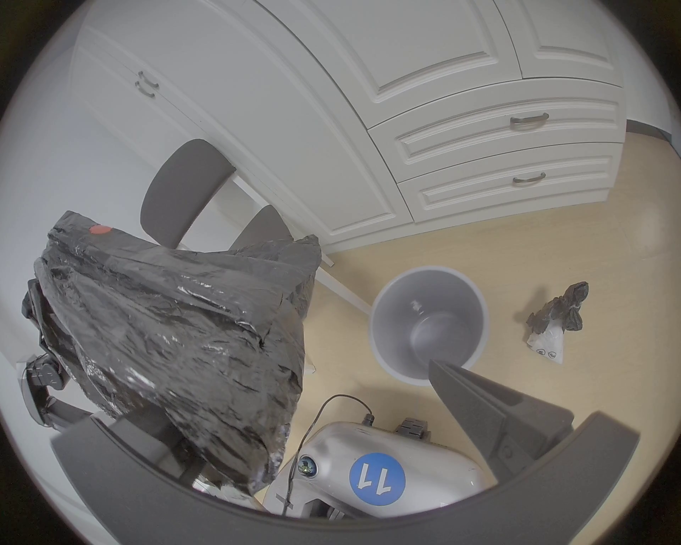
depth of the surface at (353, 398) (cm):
53
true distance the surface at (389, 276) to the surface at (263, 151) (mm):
617
